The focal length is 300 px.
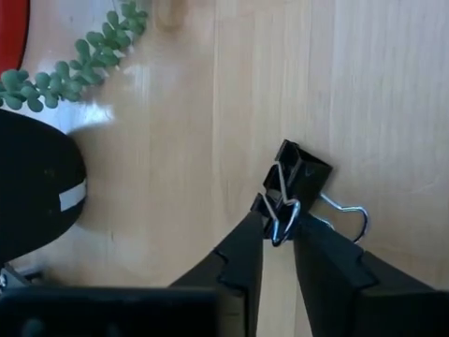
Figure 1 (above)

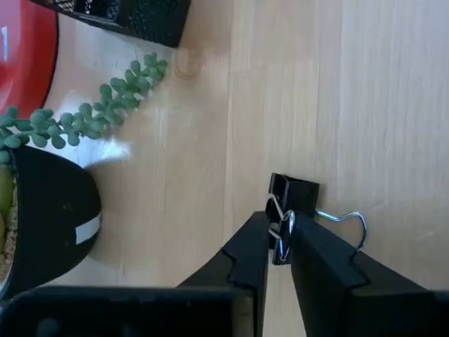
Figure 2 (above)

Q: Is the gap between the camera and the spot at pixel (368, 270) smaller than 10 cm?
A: Yes.
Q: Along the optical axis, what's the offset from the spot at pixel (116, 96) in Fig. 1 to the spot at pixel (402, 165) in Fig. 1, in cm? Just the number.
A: -9.9
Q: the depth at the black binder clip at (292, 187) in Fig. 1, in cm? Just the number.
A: 10.5
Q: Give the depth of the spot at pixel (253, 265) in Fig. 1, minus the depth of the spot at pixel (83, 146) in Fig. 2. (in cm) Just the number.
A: -17.9
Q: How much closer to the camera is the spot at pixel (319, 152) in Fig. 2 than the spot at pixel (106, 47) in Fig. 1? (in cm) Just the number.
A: 6.0
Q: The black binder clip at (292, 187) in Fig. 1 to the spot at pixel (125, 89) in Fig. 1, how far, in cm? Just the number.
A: 12.8
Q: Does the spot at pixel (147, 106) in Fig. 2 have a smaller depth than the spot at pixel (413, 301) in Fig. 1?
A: No.
